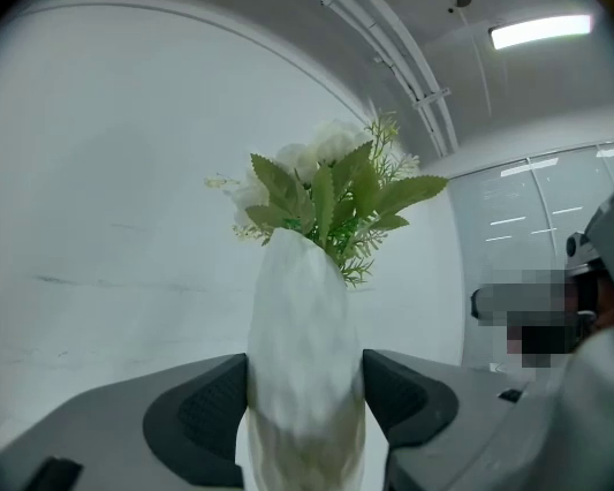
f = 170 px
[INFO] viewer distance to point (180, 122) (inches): 13.9
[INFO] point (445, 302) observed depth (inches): 67.9
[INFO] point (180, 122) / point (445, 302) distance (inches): 104.2
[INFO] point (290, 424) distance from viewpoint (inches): 2.3
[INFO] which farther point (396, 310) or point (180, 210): point (396, 310)
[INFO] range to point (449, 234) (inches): 75.1
